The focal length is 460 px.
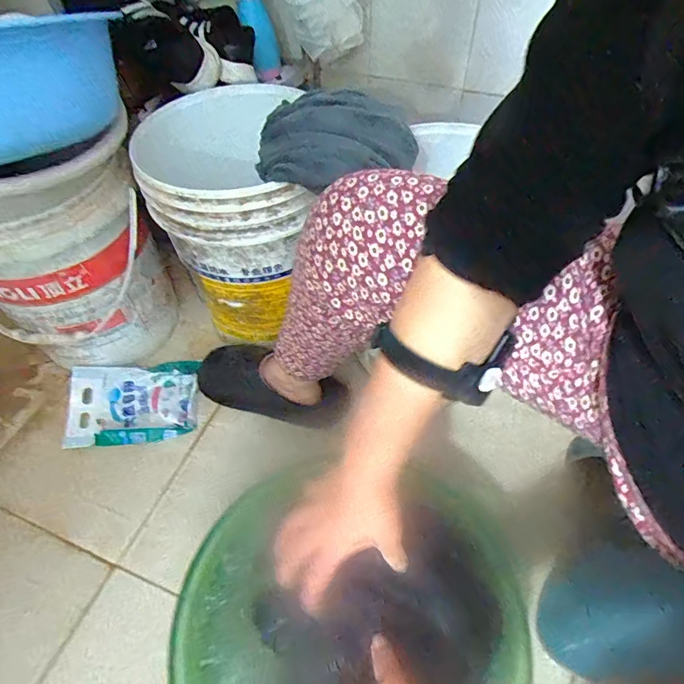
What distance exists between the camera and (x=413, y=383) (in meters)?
0.348

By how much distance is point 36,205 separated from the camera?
1.937 feet

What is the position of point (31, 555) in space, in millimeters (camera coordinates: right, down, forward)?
(-456, 313, 676)

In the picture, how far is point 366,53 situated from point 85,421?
2.698 feet

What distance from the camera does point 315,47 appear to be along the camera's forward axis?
782mm

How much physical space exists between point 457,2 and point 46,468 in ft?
3.419

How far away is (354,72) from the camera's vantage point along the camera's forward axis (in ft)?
2.785

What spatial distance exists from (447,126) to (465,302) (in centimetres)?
47.5

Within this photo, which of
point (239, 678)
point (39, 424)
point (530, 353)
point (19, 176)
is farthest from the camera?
point (39, 424)

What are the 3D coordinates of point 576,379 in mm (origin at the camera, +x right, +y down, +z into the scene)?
(198, 32, 388)

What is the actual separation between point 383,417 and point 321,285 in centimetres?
14.5

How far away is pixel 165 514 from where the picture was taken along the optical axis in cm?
70.5

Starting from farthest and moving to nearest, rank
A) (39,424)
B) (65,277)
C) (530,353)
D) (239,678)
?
(39,424) > (65,277) > (239,678) > (530,353)

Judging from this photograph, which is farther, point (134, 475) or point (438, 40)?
point (438, 40)

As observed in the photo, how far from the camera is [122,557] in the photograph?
0.667 m

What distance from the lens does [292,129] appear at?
0.567 m

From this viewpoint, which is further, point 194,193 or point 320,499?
point 194,193

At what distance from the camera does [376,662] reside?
0.387 m

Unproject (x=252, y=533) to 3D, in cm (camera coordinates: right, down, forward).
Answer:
(-10.8, 23.3, 55.8)

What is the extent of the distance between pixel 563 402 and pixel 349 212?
0.837ft

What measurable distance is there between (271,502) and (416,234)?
1.241ft

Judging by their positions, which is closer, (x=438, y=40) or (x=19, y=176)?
(x=19, y=176)

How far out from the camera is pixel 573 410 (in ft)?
1.347
